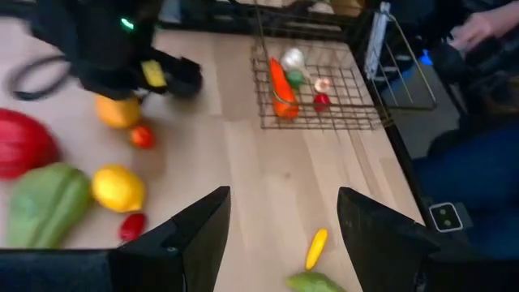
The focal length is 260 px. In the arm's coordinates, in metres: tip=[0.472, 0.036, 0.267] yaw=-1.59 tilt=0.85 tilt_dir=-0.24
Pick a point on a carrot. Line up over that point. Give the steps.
Carrot: pixel (285, 105)
Where the gripper would land: (221, 255)
Gap right in the image ≈ 0.090 m
Gap up in the image ≈ 0.237 m
Image right, in the arm's axes = (cos(yaw), sin(yaw)) = (cos(-1.59), sin(-1.59)) = (-0.019, -1.000)
Image up, in the arm's axes = (-sin(yaw), cos(yaw)) = (1.000, -0.019)
Move = gap right × image right + gap up × image up = 0.090 × (-0.019, -1.000) + 0.237 × (1.000, -0.019) = (0.235, -0.095) m
Target = tip + move = (0.472, 0.036) + (0.235, -0.095) = (0.707, -0.059) m
Distance to move = √(0.235² + (-0.095)²) = 0.253 m
Lined up to begin with (within 0.02 m)? 0.253 ≥ 0.02, so no
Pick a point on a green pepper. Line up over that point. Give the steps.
Green pepper: pixel (51, 199)
Where the gripper would land: (221, 255)
Gap right in the image ≈ -0.191 m
Gap up in the image ≈ 0.046 m
Image right, in the arm's axes = (cos(yaw), sin(yaw)) = (cos(-1.59), sin(-1.59)) = (-0.019, -1.000)
Image up, in the arm's axes = (-sin(yaw), cos(yaw)) = (1.000, -0.019)
Move = gap right × image right + gap up × image up = -0.191 × (-0.019, -1.000) + 0.046 × (1.000, -0.019) = (0.050, 0.190) m
Target = tip + move = (0.472, 0.036) + (0.050, 0.190) = (0.522, 0.226) m
Distance to move = √(0.050² + 0.190²) = 0.196 m
Lined up to begin with (within 0.02 m)? 0.196 ≥ 0.02, so no
